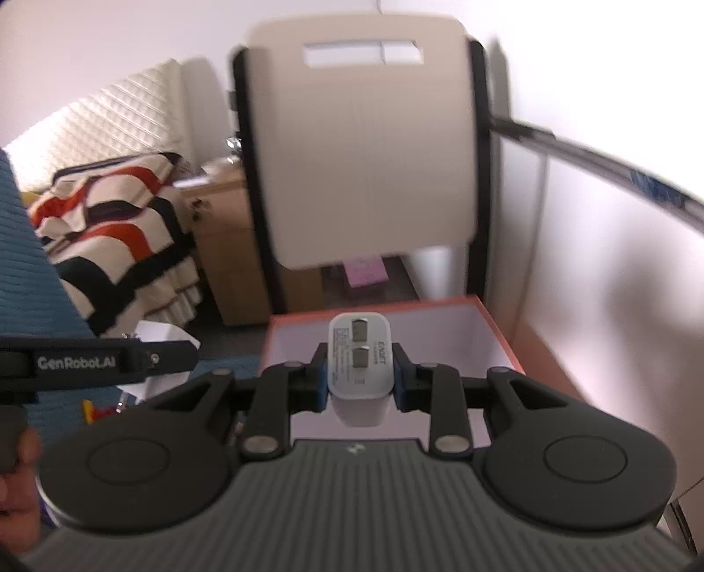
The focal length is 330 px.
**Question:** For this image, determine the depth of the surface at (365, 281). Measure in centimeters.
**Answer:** About 135.0 cm

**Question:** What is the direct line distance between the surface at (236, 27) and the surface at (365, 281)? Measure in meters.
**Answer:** About 1.237 m

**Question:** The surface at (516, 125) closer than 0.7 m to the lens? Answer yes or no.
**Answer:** Yes

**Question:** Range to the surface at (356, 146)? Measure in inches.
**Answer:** About 14.1 in

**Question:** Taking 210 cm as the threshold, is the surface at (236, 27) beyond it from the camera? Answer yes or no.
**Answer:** No

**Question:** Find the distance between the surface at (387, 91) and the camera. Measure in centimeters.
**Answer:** About 33.3 cm

